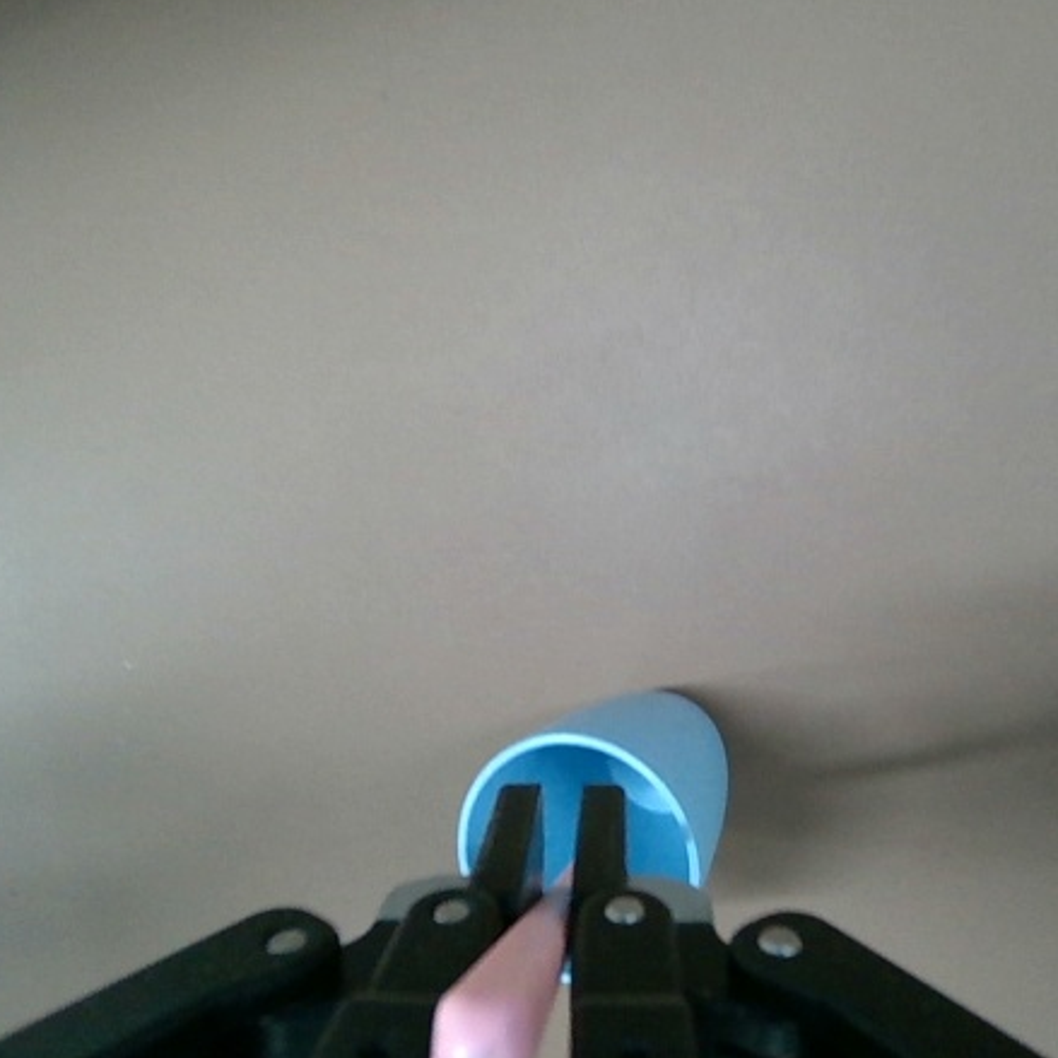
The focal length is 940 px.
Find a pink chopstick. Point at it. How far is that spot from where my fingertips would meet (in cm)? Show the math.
Where the fingertips would meet: at (566, 844), depth ~ 16.4 cm
Pink chopstick: at (507, 986), depth ~ 10.4 cm
Forward = object depth - fingertip depth = 10.4 - 16.4 = -6.0 cm
Right of the fingertips ~ -0.3 cm
Down from the fingertips ~ -0.6 cm
Total distance = sqrt(forward**2 + right**2 + down**2) = sqrt((-6.0)**2 + (-0.3)**2 + (-0.6)**2) = 6.0 cm
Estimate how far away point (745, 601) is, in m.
0.377
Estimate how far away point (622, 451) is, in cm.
38.7
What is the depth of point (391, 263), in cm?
41.2
